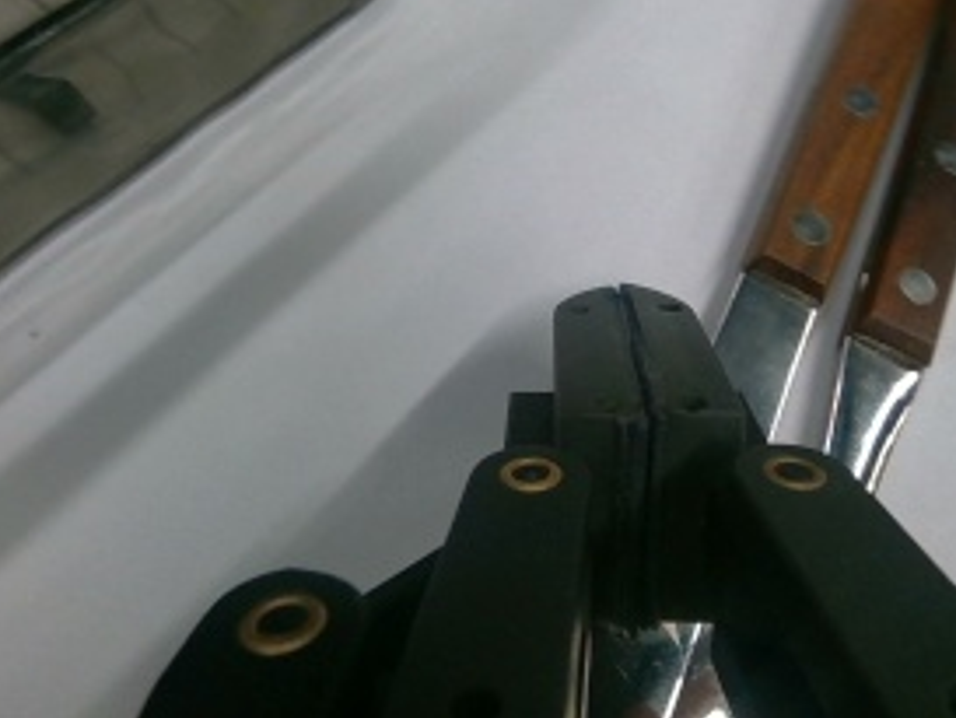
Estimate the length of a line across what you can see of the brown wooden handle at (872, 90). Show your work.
Physical size ≈ 1.3 cm
Endpoints: (826, 72), (898, 101)
Apparent size = √((898 - 826)² + (101 - 72)²) = 78 px
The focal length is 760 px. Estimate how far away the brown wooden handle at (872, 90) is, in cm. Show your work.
Distance from the camera = focal length × physical size / apparent size = 760 × 1.3 / 78 = 12.7 cm
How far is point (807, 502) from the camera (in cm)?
6.4
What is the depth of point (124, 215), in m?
0.11
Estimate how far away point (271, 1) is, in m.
0.11
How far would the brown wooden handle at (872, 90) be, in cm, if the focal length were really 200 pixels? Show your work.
Distance from the camera = focal length × physical size / apparent size = 200 × 1.3 / 78 = 3.3 cm
